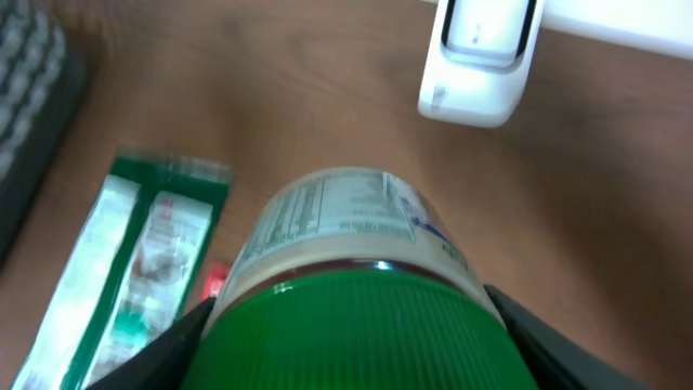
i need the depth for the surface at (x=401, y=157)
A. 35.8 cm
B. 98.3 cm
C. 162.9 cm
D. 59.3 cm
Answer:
A
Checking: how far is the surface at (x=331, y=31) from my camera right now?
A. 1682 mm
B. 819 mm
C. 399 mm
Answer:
C
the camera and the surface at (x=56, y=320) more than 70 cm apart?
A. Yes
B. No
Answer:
B
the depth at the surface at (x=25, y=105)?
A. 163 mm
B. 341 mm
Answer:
B
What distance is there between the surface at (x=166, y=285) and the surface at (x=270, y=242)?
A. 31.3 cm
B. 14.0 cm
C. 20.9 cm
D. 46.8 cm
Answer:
A
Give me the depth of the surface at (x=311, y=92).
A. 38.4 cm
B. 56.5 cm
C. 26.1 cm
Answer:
A
